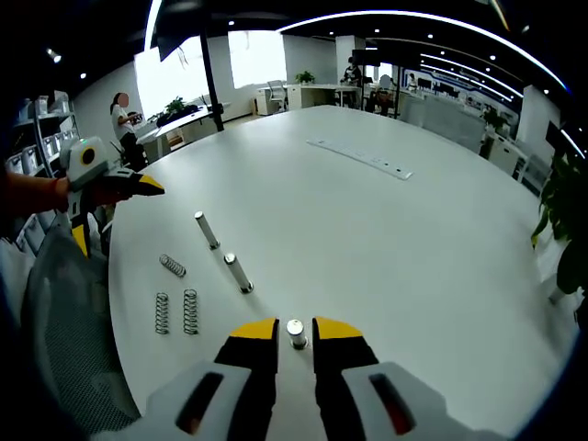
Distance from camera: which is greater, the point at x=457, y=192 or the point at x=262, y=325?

point at x=457, y=192

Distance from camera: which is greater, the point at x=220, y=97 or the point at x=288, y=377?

point at x=220, y=97

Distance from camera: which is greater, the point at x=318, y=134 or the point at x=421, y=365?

point at x=318, y=134

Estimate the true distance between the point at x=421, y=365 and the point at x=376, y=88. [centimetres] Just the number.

475.1

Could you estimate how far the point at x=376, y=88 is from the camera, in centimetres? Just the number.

320.8

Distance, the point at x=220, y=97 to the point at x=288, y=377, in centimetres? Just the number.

517.8

